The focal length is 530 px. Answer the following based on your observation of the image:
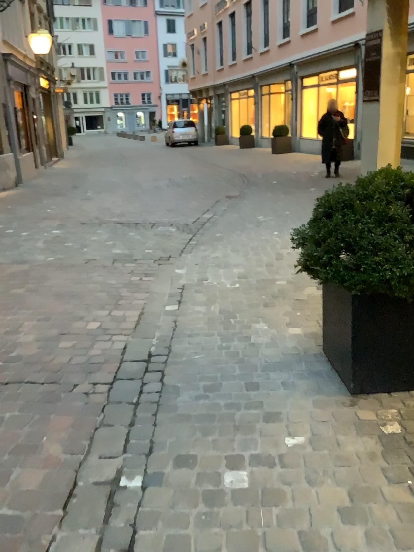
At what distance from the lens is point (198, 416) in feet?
7.97

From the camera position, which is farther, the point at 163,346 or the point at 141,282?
the point at 141,282

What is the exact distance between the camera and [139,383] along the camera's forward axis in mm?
2764

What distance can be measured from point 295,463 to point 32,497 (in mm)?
986

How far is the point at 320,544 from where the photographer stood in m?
1.67

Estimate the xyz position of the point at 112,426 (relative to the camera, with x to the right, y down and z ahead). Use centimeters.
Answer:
(-43, 68, 238)

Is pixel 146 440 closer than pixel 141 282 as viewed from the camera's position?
Yes

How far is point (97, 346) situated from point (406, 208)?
192 centimetres

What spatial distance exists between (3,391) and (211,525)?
142cm

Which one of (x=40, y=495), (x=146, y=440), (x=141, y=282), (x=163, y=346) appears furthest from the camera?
(x=141, y=282)

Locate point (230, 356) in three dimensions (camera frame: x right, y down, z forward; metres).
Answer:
(0.14, 0.46, 3.03)

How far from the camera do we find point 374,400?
8.07ft

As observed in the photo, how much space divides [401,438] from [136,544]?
3.72 ft

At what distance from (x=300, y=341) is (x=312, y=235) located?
877 mm

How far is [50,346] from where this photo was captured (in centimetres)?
321

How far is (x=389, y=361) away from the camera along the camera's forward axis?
251 centimetres

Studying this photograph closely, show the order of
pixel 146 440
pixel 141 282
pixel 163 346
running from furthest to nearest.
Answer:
1. pixel 141 282
2. pixel 163 346
3. pixel 146 440

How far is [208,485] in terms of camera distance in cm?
195

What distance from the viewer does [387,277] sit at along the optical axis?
223 cm

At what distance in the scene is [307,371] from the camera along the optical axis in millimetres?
2786

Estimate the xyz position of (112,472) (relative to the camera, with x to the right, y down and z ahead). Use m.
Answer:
(-0.37, 0.77, 2.06)

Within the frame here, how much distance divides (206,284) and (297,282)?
0.74 meters
